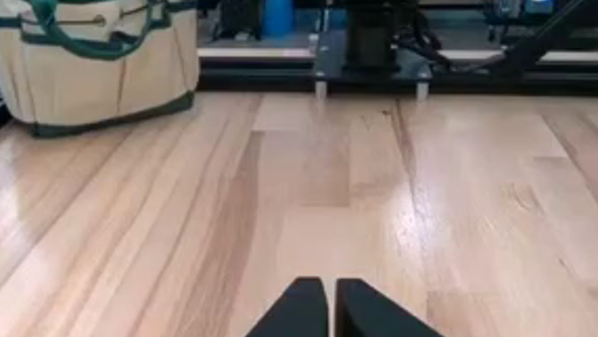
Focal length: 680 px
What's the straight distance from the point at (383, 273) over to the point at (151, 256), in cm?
15.0
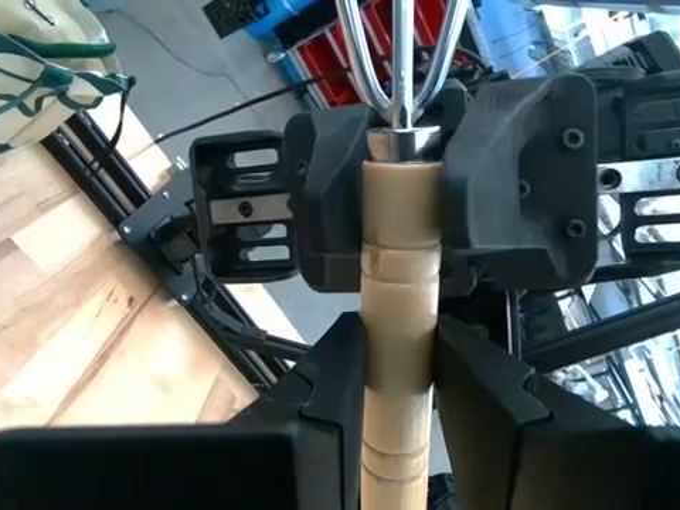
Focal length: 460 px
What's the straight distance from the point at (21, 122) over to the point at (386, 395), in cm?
46.1
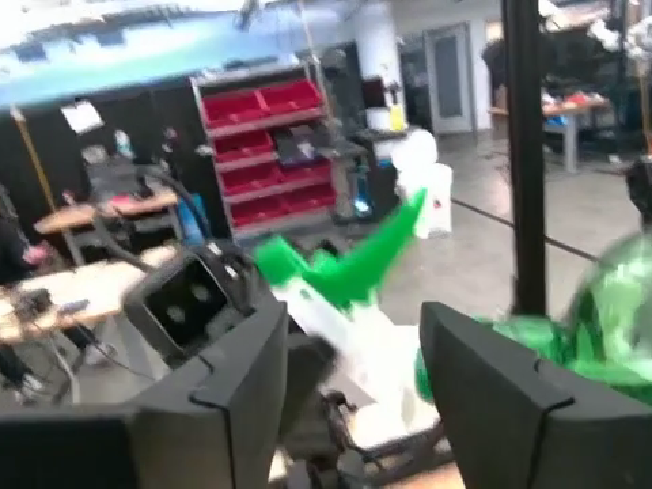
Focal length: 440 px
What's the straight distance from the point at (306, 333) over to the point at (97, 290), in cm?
215.9
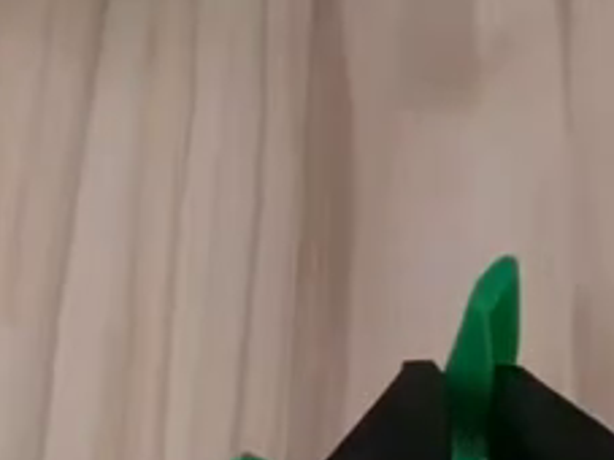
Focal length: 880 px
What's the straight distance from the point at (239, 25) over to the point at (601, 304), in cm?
24.9
